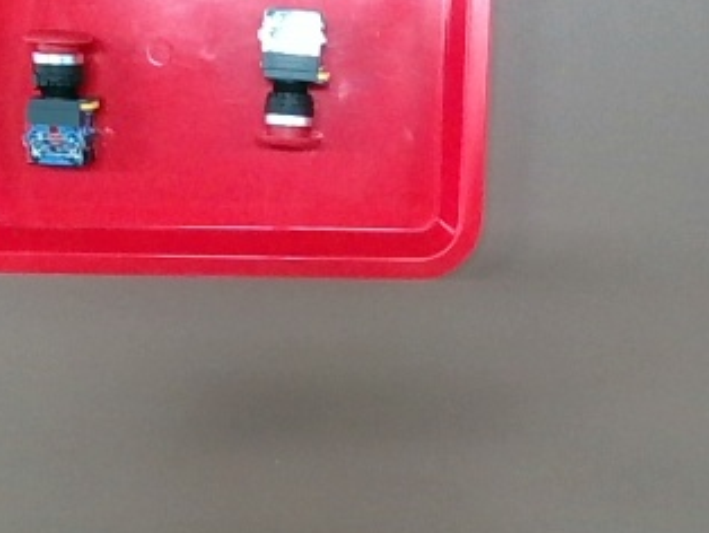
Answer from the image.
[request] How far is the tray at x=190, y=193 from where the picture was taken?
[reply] 551 mm
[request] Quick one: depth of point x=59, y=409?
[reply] 583 mm
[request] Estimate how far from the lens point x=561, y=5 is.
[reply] 527 mm
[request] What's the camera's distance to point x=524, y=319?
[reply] 569 mm
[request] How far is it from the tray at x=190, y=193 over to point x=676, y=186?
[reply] 305 mm
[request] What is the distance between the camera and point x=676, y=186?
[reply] 550 mm
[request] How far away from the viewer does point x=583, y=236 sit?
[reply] 557 mm
